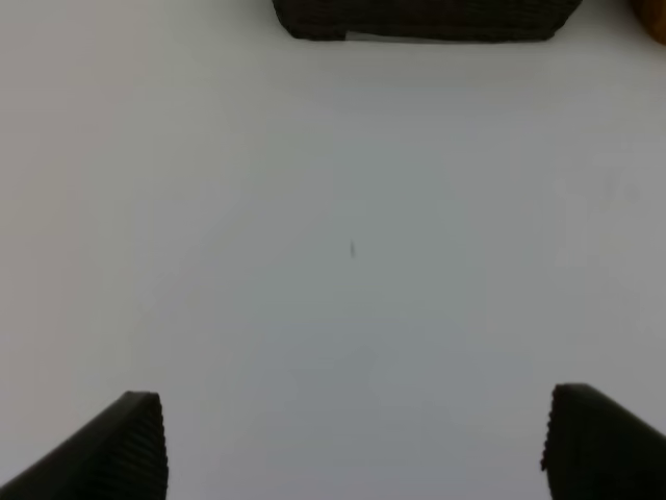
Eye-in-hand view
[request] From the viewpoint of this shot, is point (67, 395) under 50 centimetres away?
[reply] yes
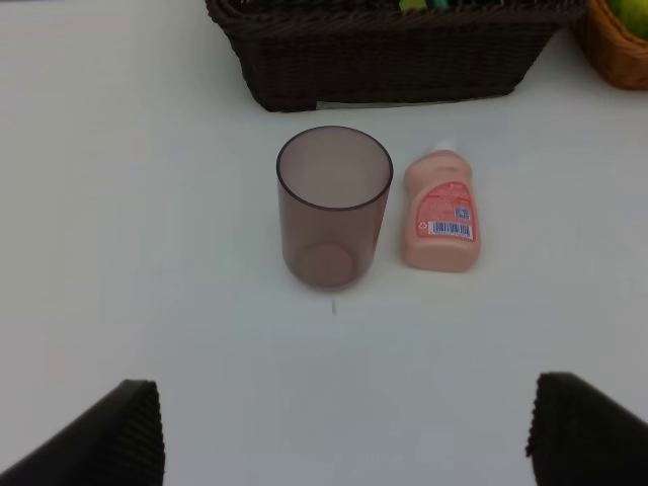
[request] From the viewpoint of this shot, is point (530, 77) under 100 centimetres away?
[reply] yes
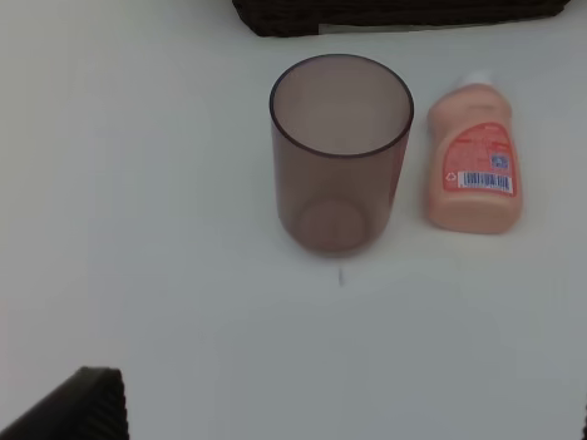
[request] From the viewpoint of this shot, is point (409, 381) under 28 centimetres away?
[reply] no
